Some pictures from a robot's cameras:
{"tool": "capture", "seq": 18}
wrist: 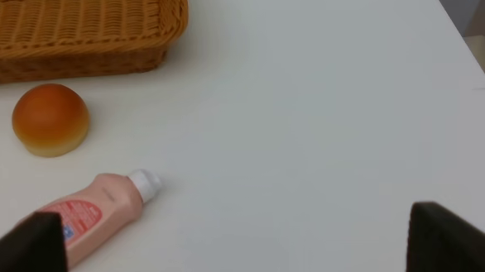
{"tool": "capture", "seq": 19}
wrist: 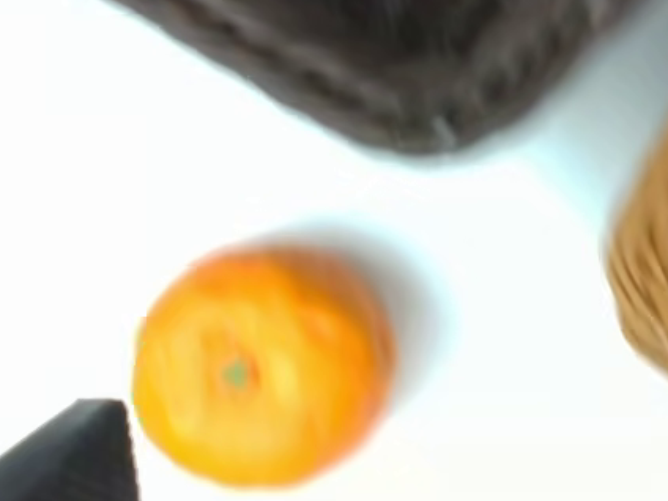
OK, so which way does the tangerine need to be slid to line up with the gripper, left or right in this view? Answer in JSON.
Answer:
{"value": "right"}
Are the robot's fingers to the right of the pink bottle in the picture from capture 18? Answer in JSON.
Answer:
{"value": true}
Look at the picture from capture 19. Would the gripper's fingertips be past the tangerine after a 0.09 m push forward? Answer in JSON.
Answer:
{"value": false}
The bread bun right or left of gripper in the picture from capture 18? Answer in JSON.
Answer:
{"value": "left"}
